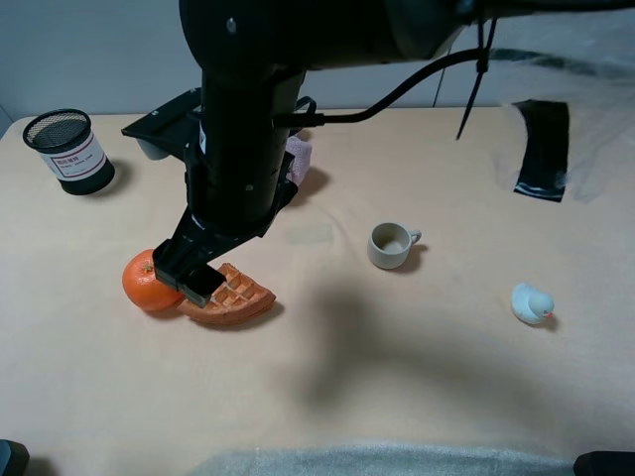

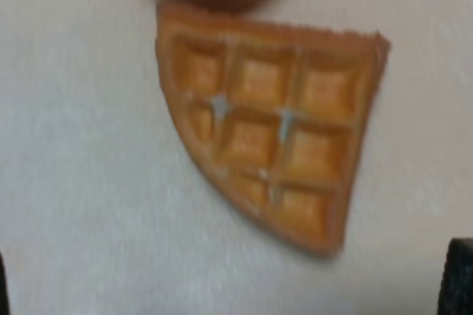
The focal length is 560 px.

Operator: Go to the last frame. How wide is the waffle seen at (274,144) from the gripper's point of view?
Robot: ~6.6cm.
